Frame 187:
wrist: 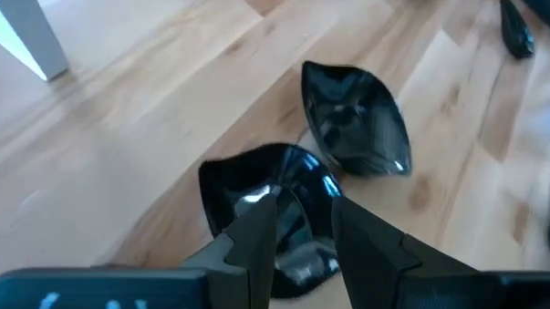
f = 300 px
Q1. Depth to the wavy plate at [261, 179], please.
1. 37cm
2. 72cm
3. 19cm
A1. 3.

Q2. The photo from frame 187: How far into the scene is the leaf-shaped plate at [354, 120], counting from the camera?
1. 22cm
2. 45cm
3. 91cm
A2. 1.

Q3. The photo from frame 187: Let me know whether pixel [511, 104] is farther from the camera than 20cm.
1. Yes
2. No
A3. 1.

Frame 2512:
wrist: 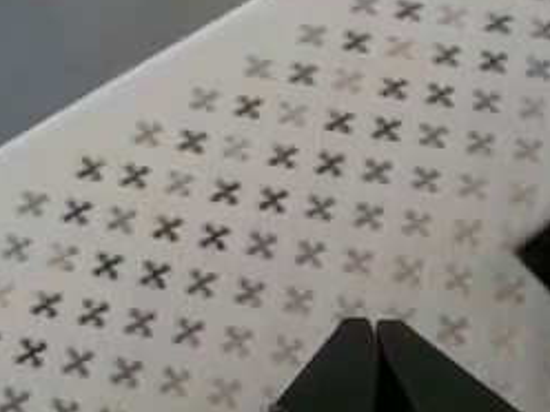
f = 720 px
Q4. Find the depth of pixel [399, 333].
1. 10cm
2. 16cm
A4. 1.

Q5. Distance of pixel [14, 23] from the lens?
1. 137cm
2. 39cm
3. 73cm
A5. 1.

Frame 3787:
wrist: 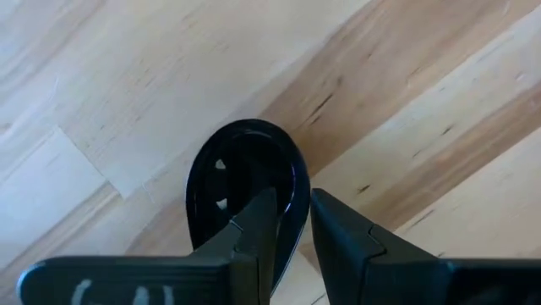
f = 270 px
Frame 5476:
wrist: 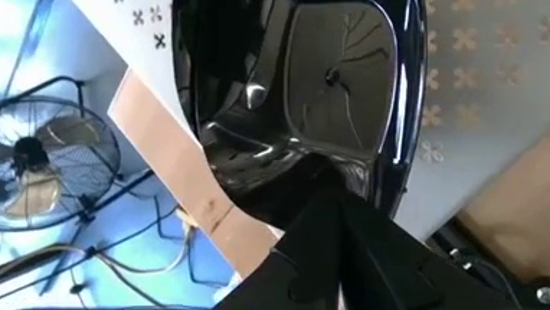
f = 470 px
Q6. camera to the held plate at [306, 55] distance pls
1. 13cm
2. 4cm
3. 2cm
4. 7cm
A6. 1.

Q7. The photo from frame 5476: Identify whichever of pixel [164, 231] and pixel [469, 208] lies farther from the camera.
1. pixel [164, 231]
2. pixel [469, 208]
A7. 1.

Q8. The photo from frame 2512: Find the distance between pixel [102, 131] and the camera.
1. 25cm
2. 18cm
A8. 2.

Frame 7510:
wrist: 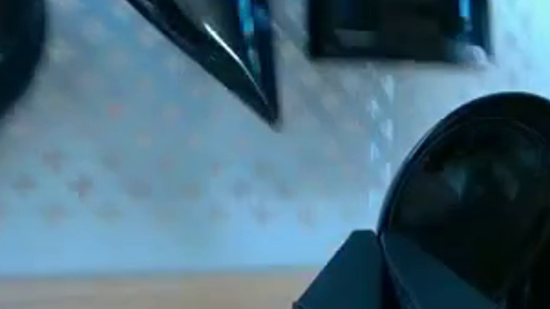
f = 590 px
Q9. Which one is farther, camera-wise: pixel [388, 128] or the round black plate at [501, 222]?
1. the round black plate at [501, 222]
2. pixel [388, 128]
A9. 2.

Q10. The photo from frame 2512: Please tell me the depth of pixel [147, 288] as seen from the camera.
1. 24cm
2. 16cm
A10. 2.

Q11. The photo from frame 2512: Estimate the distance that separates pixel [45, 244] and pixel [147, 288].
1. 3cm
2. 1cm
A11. 1.

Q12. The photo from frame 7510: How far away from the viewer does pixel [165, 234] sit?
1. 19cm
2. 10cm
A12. 1.

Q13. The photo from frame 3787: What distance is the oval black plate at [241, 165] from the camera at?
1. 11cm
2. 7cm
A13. 1.

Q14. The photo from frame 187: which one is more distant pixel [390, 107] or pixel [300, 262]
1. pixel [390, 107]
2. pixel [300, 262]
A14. 1.

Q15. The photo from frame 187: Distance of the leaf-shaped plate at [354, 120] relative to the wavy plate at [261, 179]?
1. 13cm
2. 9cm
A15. 2.

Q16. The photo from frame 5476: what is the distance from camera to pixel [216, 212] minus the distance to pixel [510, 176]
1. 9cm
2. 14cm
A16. 2.

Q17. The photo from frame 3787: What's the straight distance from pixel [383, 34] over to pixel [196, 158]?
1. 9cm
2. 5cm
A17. 1.

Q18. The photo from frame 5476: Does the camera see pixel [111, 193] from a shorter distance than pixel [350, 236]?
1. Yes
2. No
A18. 2.

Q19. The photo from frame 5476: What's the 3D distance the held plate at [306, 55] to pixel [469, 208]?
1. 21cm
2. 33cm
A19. 1.

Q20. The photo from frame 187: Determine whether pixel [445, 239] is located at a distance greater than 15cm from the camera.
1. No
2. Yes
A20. 2.

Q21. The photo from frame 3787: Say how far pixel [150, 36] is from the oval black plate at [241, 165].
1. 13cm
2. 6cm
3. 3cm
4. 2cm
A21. 2.

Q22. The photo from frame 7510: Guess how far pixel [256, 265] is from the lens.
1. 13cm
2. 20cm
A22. 2.

